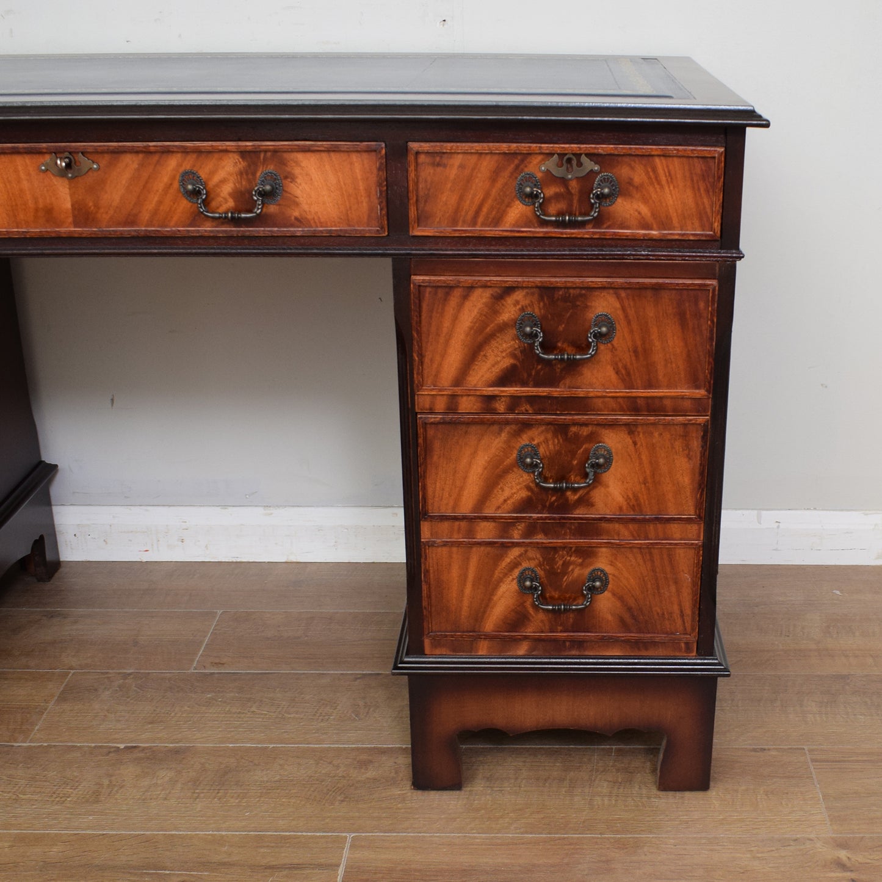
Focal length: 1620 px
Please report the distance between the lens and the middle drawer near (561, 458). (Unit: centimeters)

I'd estimate 184.2 cm.

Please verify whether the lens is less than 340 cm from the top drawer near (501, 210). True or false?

True.

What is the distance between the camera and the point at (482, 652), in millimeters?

The point at (482, 652) sits about 1929 mm away.

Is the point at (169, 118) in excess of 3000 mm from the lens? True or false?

False.

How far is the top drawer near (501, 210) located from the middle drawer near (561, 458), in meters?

Approximately 0.295 m.

